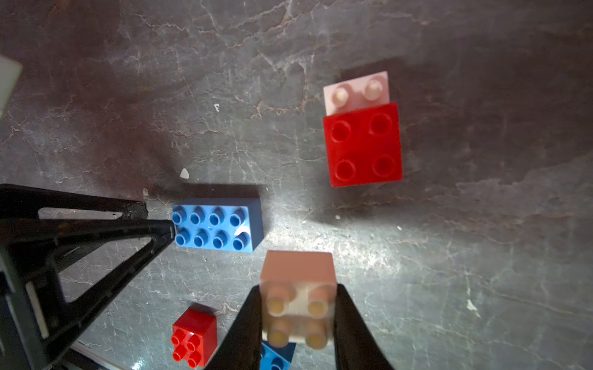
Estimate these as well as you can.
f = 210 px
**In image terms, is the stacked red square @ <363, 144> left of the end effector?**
no

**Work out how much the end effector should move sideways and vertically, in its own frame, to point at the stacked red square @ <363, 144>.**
right: 1.2 in, up: 2.4 in

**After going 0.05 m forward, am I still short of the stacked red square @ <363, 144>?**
no

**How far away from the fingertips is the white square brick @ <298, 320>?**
0.4 in

